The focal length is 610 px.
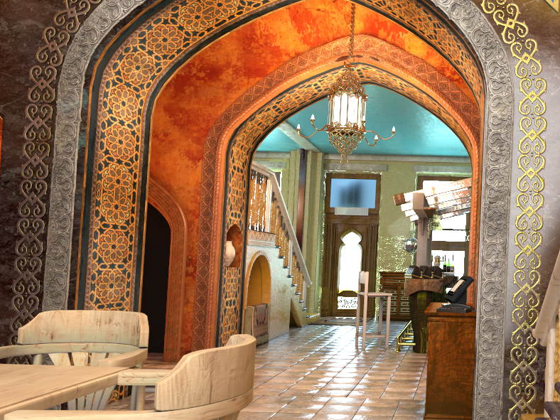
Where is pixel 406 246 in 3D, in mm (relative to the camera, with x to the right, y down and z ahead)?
(2691, 778, 13007)

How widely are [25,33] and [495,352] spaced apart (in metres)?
5.16

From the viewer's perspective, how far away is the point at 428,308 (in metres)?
5.61

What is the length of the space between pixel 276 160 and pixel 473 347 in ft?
41.2

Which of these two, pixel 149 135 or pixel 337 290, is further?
pixel 337 290

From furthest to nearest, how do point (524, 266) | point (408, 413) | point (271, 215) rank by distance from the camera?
point (271, 215) > point (408, 413) > point (524, 266)

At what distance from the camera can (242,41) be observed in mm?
9253

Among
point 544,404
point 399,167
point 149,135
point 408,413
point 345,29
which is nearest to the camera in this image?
point 544,404

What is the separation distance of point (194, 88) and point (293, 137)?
560cm

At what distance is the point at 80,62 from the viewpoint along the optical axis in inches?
243

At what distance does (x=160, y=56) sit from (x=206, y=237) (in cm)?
305

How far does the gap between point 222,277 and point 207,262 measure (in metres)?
0.34

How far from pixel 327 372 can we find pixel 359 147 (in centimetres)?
859

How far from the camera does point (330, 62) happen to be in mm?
8873

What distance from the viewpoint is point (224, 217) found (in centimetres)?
935

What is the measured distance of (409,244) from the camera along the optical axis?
1295 cm

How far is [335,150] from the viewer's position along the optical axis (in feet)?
53.5

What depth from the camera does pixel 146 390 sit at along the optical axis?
8.41 feet

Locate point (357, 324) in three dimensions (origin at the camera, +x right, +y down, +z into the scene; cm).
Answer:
(137, 203, 1074)

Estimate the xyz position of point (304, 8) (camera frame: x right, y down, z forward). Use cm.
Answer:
(32, -277, 877)

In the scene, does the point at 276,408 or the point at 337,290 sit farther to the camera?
the point at 337,290

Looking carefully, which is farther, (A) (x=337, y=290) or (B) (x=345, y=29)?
(A) (x=337, y=290)

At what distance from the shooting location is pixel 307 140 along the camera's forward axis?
1513 cm
